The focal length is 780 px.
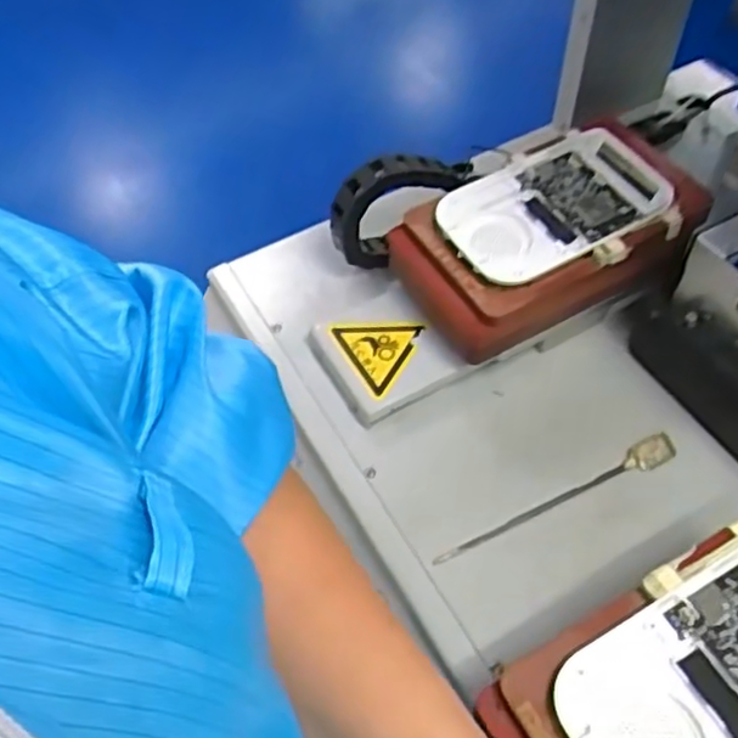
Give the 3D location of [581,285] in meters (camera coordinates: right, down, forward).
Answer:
(0.153, -0.060, 0.561)

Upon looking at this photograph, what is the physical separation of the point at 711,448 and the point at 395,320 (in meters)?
0.247

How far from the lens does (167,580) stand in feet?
0.650

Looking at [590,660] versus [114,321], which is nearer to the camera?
[114,321]

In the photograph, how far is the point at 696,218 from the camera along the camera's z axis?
0.557 m

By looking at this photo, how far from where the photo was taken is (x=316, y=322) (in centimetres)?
62.6

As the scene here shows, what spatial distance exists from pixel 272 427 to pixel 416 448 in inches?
9.49

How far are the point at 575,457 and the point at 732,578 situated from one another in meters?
0.157

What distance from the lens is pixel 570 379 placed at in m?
0.605

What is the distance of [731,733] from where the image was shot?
0.384m

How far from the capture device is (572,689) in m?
0.385

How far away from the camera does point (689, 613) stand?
0.410 meters

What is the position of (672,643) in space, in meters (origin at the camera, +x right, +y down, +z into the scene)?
(0.156, 0.141, 0.404)

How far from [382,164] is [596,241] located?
6.88 inches

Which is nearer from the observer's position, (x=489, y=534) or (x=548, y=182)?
(x=489, y=534)

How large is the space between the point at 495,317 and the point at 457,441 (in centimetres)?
9.5

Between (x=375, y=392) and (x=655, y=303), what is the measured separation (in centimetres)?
22.5

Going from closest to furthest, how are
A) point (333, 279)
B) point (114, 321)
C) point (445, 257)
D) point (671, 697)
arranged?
point (114, 321)
point (671, 697)
point (445, 257)
point (333, 279)

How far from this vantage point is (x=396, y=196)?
0.744 meters

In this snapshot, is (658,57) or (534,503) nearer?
(534,503)

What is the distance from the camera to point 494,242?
0.567 meters

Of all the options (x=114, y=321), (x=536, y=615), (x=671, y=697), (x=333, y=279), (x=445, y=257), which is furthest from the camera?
(x=333, y=279)

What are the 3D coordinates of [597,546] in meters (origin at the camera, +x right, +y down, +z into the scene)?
(0.154, 0.120, 0.532)
